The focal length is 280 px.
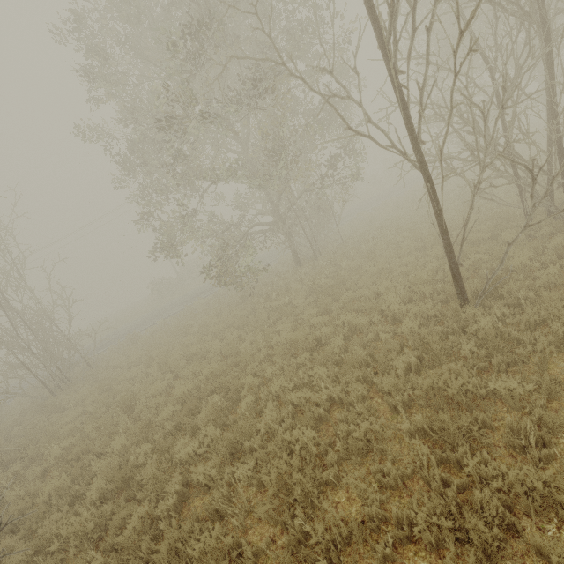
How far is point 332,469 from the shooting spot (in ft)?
14.9

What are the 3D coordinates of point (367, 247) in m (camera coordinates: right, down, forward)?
(4.18, -1.69, 13.70)

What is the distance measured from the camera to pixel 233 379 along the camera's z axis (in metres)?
7.45

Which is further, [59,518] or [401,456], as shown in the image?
[59,518]

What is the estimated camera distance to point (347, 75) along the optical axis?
15328 millimetres

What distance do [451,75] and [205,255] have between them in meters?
21.3

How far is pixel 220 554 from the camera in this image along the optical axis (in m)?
3.72

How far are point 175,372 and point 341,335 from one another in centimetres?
688

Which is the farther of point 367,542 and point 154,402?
point 154,402

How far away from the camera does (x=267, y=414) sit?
18.9 ft

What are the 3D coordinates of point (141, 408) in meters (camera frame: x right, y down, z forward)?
(-4.49, 4.04, 9.02)

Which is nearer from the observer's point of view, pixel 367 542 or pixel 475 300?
pixel 367 542

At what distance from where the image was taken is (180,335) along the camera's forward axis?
1500 cm

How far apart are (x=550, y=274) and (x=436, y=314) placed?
88.5 inches

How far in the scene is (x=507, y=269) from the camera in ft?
23.0

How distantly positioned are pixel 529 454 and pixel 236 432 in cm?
463

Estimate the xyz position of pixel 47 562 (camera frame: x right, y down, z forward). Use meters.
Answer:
(-3.95, 4.72, 4.74)

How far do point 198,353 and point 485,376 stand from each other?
9470 millimetres

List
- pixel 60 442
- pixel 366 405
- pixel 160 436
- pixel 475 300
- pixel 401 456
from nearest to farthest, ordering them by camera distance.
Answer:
pixel 401 456
pixel 366 405
pixel 475 300
pixel 160 436
pixel 60 442

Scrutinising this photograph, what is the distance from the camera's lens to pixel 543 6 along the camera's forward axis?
6.30m

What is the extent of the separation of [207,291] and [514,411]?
21.7 metres

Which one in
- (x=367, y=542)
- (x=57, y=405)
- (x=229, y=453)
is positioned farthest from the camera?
(x=57, y=405)

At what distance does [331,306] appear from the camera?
33.2ft
